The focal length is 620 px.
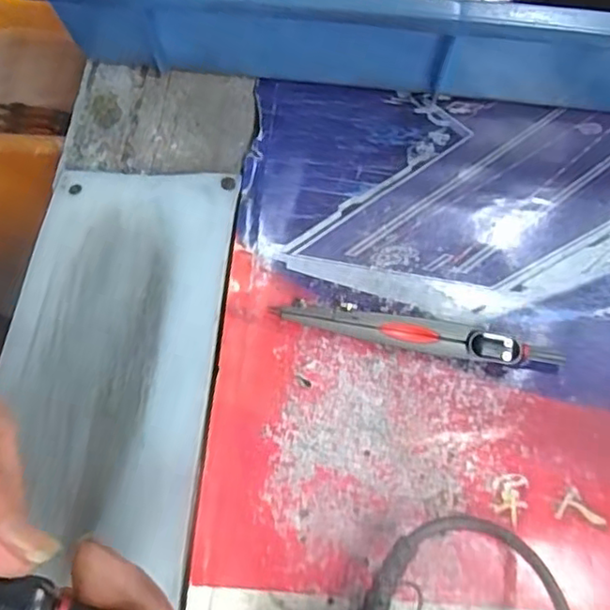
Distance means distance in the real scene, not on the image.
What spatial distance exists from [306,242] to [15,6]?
691 mm

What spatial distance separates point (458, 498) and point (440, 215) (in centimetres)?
12.8

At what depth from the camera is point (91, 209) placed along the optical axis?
303mm

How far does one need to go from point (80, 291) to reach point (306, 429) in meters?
0.121

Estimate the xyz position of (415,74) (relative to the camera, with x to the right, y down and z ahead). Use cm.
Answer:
(5.9, -12.4, 30.9)

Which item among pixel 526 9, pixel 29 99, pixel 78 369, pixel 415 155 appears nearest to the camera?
pixel 526 9

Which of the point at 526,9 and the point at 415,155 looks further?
the point at 415,155

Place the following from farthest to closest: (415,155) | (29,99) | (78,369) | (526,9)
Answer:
(29,99) → (415,155) → (78,369) → (526,9)

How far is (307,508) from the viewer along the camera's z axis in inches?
10.86

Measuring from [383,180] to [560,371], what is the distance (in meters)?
0.123

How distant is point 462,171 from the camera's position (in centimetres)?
32.2

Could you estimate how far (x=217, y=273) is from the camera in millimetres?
298

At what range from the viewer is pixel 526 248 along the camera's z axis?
30.7 cm

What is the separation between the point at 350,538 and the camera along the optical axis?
0.273m

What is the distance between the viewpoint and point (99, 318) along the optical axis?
290 mm

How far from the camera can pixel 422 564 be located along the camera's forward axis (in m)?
0.270

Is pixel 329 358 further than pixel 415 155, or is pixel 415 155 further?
pixel 415 155

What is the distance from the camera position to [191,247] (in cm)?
29.9

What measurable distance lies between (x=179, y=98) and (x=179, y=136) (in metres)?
0.026

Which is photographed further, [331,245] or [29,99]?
[29,99]

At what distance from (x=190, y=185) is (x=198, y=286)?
54 mm

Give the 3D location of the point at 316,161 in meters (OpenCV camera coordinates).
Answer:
(0.006, -0.079, 0.320)

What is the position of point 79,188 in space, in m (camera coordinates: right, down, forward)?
(-0.115, -0.062, 0.309)
